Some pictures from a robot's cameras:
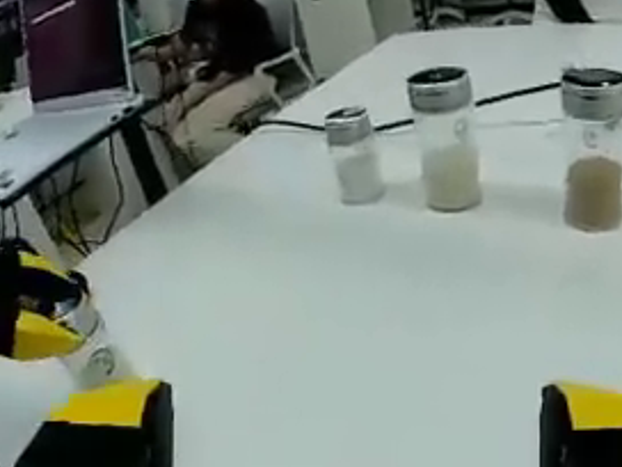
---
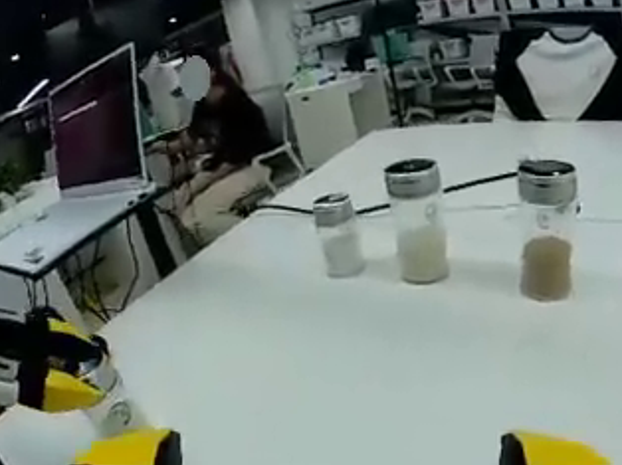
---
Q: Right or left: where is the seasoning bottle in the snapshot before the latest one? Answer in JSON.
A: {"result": "right"}
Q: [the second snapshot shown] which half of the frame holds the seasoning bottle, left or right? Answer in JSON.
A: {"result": "right"}
